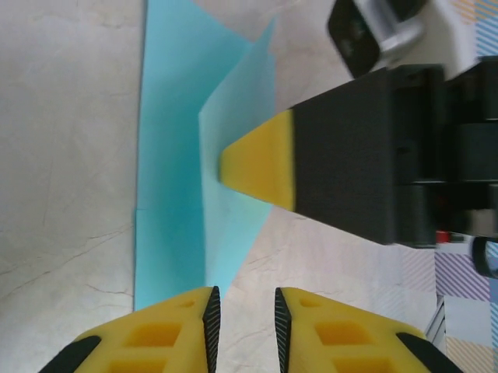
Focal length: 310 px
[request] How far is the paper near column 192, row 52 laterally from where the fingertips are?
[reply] 2.7 centimeters left.
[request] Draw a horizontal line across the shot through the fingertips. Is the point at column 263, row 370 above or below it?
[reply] Below.
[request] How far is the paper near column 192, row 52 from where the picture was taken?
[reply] 15.3 centimeters.
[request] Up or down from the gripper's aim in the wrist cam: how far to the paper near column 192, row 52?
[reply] 6.6 centimeters up.
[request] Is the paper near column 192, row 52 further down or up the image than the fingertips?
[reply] Up.
